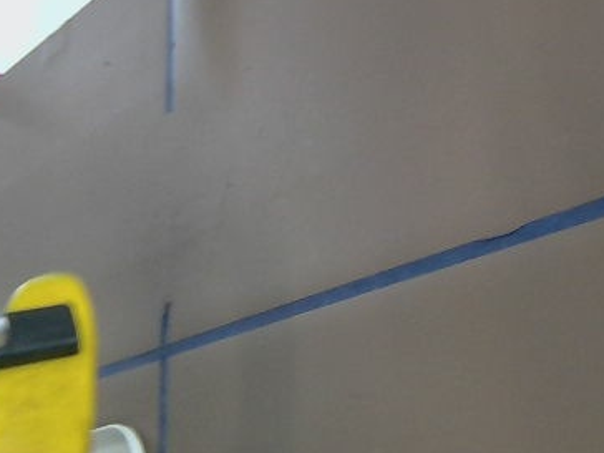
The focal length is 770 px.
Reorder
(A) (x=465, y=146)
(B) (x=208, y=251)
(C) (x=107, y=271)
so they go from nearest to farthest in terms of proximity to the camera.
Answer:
(A) (x=465, y=146) → (B) (x=208, y=251) → (C) (x=107, y=271)

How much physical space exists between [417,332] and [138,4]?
0.479 metres

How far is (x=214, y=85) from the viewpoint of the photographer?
63.0 centimetres

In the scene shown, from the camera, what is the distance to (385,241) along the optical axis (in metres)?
0.464

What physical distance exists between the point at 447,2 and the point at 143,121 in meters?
0.329

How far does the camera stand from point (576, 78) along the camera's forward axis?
1.284ft

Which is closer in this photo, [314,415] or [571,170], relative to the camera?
[571,170]

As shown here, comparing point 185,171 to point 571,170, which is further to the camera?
point 185,171

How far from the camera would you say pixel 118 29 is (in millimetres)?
774

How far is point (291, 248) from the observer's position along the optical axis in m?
0.524

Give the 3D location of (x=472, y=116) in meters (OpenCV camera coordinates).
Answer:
(0.098, -0.064, 0.436)

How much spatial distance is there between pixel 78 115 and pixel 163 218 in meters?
0.215

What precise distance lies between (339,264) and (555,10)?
20.0cm

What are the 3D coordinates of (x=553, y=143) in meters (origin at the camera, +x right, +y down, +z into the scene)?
(0.132, -0.044, 0.393)

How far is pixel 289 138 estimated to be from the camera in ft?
1.800

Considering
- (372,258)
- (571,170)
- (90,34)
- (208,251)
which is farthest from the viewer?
(90,34)

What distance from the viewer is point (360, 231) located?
480mm

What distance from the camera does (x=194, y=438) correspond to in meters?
0.552

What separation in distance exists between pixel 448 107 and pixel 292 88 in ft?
0.483

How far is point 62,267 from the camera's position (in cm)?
74.3

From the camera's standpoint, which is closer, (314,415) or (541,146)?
(541,146)

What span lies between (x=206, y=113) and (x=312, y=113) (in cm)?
12.7

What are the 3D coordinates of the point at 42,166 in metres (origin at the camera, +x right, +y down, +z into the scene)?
(-0.268, -0.063, 0.825)
